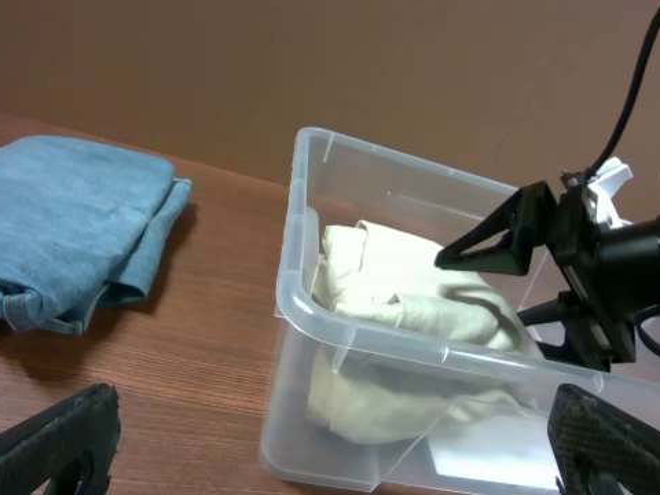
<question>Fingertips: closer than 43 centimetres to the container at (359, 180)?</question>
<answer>Yes.</answer>
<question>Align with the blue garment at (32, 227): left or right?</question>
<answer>left</answer>
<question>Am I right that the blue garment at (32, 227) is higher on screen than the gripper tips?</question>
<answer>Yes.</answer>
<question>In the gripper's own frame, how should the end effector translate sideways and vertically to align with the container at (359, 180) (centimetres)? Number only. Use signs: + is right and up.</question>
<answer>1.9, -5.5</answer>
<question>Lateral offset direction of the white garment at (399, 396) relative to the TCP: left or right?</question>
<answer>right</answer>
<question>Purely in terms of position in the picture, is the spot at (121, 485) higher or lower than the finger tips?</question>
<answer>Lower.</answer>
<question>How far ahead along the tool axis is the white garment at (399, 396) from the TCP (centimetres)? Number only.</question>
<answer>9.5</answer>
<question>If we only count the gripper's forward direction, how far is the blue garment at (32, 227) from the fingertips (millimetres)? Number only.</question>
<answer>211</answer>
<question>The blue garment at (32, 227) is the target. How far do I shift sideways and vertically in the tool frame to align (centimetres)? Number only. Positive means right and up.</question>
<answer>-21.3, -5.0</answer>
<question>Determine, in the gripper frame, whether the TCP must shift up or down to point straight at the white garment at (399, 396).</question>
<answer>down</answer>
